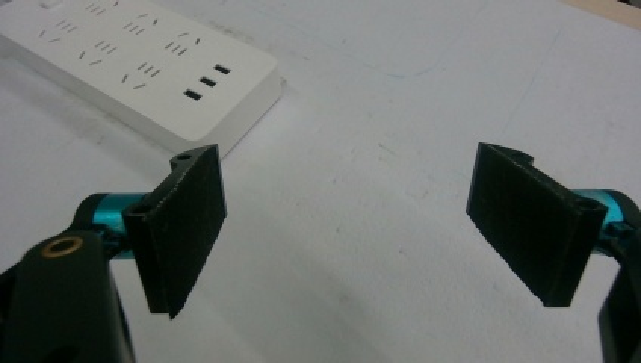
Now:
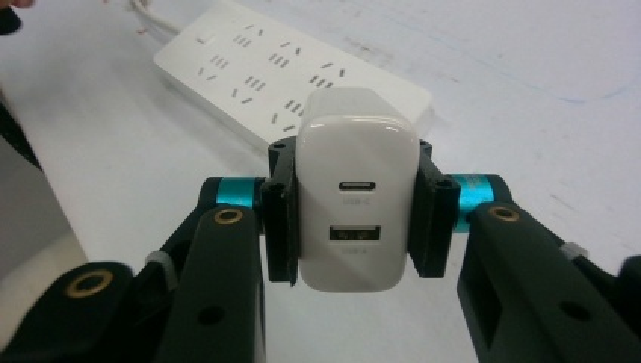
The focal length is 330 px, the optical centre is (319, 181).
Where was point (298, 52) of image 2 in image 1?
[155, 22]
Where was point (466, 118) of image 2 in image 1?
[314, 88]
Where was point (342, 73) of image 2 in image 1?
[197, 41]
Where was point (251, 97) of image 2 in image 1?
[100, 59]
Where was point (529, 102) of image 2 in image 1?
[364, 76]
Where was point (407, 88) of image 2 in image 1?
[256, 54]
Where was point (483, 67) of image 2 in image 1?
[329, 49]
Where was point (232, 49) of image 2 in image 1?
[82, 15]
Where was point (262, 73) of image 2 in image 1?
[115, 38]
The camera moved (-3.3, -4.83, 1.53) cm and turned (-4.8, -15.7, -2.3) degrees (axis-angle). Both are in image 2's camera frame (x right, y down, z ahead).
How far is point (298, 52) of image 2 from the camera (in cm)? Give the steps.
In image 1: (155, 22)
Lens distortion: small
With the camera's turn undone = (155, 22) rotated by (4.8, 15.7, 2.3) degrees = (258, -2)
Disparity in y = -2 - 52 = -54 px
Pixels from centre = -2 - 181 = -183 px
Depth = (focal length * move down - pixels from centre * move ahead) / disparity = (330 * (-4.83) - (-183) * 1.53) / (-54) = (-1593.9 - (-279.99)) / (-54) = -1313.91 / (-54) = 24.3 cm
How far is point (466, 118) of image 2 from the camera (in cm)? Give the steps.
In image 1: (314, 88)
Lens distortion: small
With the camera's turn undone = (314, 88) rotated by (4.8, 15.7, 2.3) degrees = (412, 55)
Disparity in y = 55 - 118 = -63 px
Pixels from centre = 55 - 181 = -126 px
Depth = (focal length * move down - pixels from centre * move ahead) / disparity = (330 * (-4.83) - (-126) * 1.53) / (-63) = (-1593.9 - (-192.78)) / (-63) = -1401.12 / (-63) = 22.2 cm
